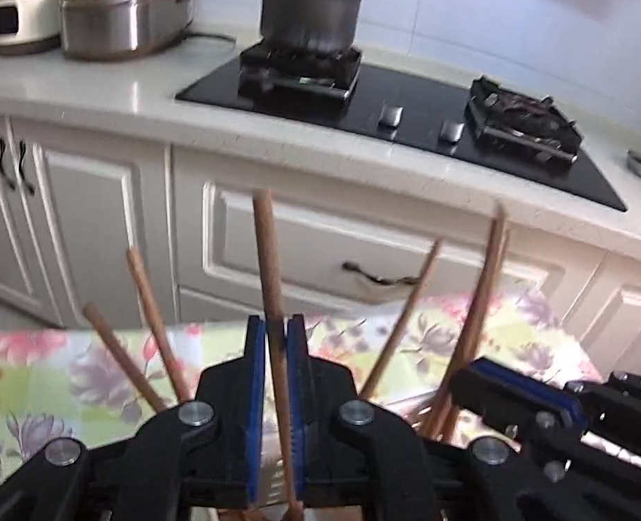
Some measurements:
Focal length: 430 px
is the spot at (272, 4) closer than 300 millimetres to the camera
no
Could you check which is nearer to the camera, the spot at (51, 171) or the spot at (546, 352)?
the spot at (546, 352)
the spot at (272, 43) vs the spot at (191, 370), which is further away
the spot at (272, 43)
